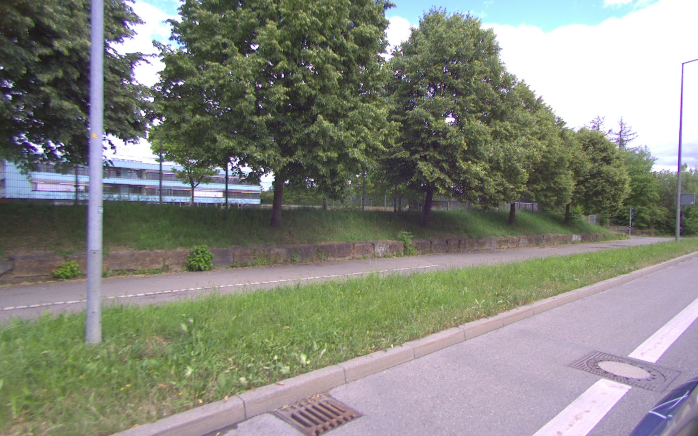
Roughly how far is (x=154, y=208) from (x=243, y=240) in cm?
340

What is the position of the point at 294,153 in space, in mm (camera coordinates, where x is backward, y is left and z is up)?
(-11680, 1617, 1846)

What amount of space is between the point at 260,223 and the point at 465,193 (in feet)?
29.9

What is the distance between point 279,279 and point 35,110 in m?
5.92

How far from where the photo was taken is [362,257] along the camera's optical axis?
15.5 m

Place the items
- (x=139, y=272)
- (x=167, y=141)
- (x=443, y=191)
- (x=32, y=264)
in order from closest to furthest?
(x=32, y=264) < (x=139, y=272) < (x=167, y=141) < (x=443, y=191)

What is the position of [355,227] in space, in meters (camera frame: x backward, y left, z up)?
(-17.57, -0.30, -0.43)

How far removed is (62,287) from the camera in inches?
331

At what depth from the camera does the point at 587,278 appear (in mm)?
8794

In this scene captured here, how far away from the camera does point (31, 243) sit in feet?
32.4

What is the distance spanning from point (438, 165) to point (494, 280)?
9.86 meters

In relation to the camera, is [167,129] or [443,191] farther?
[443,191]

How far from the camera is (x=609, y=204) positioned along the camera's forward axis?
95.6ft

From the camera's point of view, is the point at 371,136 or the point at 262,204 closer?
the point at 371,136

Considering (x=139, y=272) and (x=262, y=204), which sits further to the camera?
(x=262, y=204)

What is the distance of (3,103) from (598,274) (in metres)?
12.9

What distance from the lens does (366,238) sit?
1636cm

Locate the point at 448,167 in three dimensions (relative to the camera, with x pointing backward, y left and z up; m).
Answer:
(-17.40, -4.41, 2.14)

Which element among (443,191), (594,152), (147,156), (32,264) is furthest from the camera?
(594,152)

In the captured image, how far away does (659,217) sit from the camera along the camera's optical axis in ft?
135

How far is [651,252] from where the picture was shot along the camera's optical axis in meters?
13.6

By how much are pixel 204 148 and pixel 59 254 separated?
4434 millimetres

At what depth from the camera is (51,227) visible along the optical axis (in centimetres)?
1076
